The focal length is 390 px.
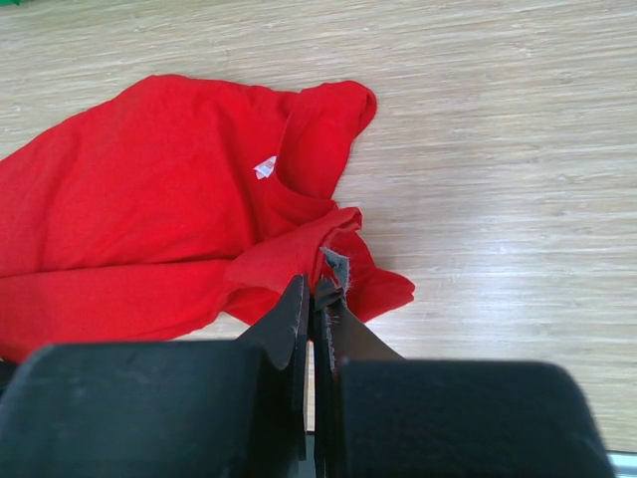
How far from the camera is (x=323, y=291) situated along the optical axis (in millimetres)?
123

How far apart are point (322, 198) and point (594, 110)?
0.267 m

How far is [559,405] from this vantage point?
0.031 metres

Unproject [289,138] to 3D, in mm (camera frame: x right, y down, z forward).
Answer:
(-31, -100, 392)

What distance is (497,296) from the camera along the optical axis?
37.7cm

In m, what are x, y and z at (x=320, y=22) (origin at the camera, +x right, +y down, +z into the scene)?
(0.001, -0.226, 0.405)

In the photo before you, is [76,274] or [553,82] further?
[76,274]

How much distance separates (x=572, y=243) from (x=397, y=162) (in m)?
0.181

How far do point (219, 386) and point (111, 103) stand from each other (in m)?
0.505

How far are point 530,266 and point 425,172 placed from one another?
13.5cm

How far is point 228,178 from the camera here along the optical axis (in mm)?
410

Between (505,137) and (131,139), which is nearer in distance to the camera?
(505,137)

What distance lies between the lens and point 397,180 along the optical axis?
393mm

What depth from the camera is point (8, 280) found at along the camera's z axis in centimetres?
47.7

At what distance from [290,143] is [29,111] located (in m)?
0.344

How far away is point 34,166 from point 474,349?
54.5 cm

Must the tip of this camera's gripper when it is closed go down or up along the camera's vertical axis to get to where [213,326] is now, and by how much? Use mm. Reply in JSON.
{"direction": "down", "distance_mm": 79}

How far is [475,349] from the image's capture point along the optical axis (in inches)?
15.03

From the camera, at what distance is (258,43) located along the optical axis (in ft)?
1.373

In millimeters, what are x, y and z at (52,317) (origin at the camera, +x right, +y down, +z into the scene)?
(-323, 95, 464)

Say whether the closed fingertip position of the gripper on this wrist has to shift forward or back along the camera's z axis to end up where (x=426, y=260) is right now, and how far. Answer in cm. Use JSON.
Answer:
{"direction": "forward", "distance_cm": 24.0}

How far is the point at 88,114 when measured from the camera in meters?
0.455

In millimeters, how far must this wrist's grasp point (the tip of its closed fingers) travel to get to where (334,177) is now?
257

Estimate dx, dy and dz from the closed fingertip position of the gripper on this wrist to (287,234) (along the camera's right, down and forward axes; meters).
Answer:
(-0.030, -0.022, 0.242)
